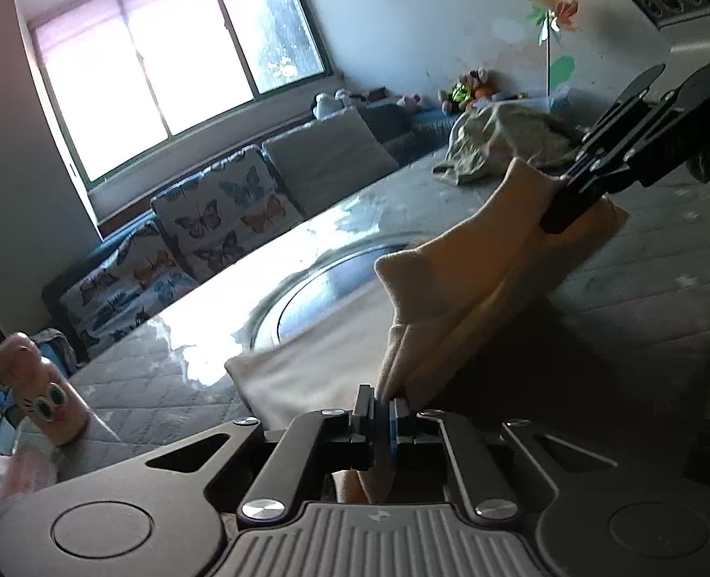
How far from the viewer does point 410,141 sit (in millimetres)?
2350

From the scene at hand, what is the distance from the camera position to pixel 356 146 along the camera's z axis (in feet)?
7.07

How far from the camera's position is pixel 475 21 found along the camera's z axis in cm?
177.9

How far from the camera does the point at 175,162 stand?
2442 millimetres

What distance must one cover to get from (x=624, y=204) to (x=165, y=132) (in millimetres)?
2842

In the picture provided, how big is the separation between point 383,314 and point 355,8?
9.291ft

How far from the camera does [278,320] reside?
1.578 feet

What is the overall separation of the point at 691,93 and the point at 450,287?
16.4 cm

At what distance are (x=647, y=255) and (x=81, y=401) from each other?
71.8cm

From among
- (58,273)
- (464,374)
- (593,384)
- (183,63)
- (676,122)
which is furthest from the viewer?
(183,63)

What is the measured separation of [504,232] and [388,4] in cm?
268.7

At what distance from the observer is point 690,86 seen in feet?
0.44

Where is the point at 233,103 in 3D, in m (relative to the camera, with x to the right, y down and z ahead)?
(-0.922, -1.377, 2.686)

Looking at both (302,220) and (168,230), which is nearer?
(168,230)

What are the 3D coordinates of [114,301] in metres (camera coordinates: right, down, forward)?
(-1.090, 0.049, 1.581)

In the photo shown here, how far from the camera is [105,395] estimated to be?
480 millimetres

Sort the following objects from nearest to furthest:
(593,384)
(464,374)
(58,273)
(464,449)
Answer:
1. (464,449)
2. (593,384)
3. (464,374)
4. (58,273)

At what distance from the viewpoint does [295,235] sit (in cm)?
73.4

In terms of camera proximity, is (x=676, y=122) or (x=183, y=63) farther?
(x=183, y=63)

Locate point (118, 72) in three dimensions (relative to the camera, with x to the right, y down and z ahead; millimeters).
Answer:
(-1683, -1508, 2151)

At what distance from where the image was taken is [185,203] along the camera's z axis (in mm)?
1794

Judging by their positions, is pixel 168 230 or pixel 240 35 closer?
pixel 168 230

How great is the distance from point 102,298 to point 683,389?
6.432 feet
